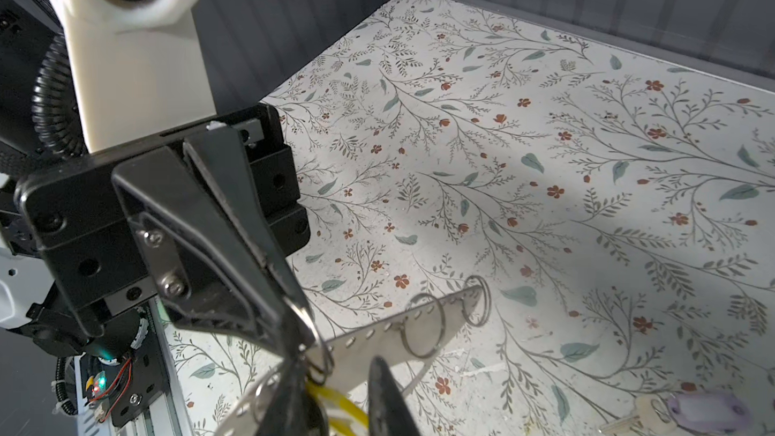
Q1. What's the image-vertical offset of the lilac key at (714, 411) from the gripper's line in the wrist camera, in millimetres? Tell me briefly.
A1. You need 180mm down.

Q2. how far till the fingertips are even with the lilac key at (714, 411)
I need it in millimetres. Tell me briefly.
A2. 107mm or so.

Q3. Which way is the lilac key at (714, 411) from the fingertips, left or right, and how far, in millimetres? Tell me briefly.
A3. For the lilac key at (714, 411): 280mm to the right.

